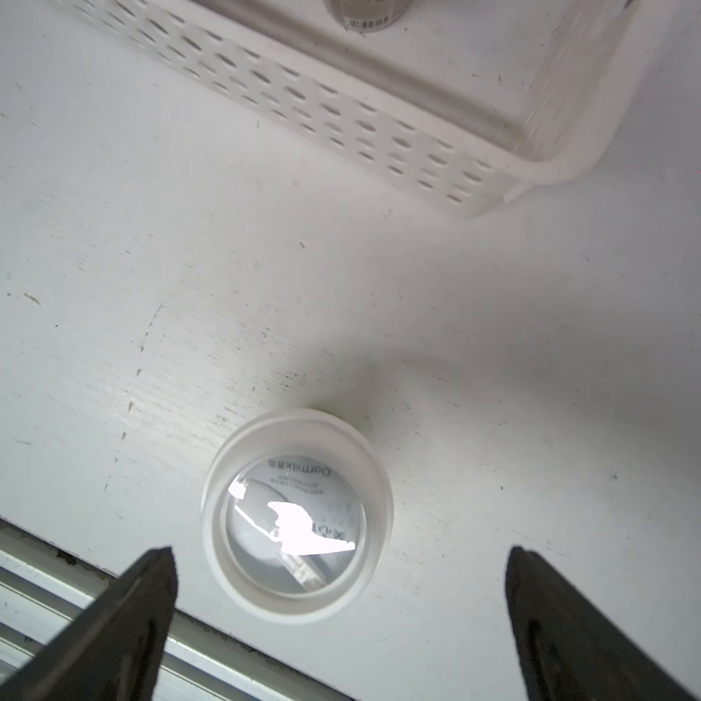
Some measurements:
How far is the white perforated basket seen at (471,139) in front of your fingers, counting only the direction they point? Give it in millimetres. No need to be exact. roughly 73 mm
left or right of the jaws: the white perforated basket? right
